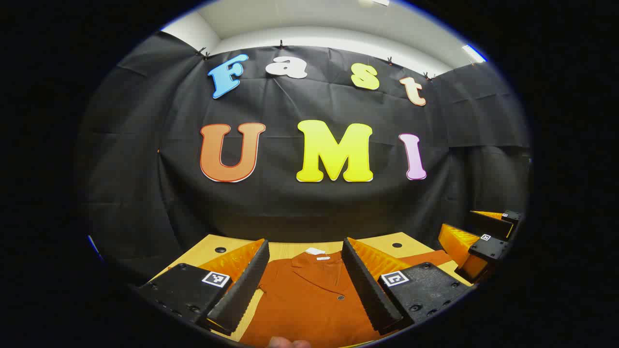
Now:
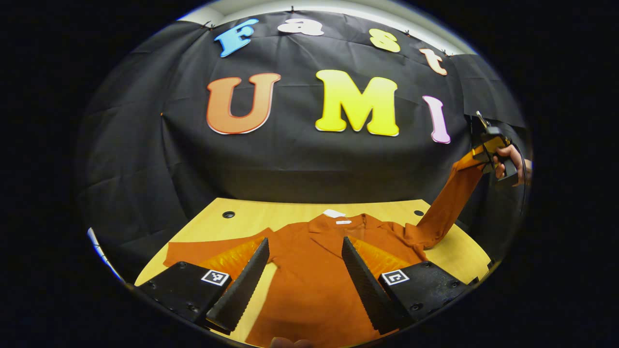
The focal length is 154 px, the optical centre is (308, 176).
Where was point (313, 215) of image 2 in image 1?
[295, 253]
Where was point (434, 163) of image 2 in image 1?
[412, 199]
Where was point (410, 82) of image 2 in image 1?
[387, 122]
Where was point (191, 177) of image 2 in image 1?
[185, 214]
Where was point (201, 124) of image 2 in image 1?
[195, 168]
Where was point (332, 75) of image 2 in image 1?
[312, 126]
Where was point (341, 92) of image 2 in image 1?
[319, 144]
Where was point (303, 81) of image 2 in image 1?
[286, 133]
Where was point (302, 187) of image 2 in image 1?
[286, 229]
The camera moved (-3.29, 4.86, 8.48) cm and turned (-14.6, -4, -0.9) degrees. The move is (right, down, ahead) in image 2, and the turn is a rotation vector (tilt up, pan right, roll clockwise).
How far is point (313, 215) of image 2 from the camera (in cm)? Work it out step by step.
Match in image 1: (295, 253)
Lens distortion: too large to triangulate
Estimated depth ~ 58.5 cm
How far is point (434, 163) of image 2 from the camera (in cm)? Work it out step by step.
Match in image 1: (412, 199)
Lens distortion: too large to triangulate
Estimated depth ~ 60.7 cm
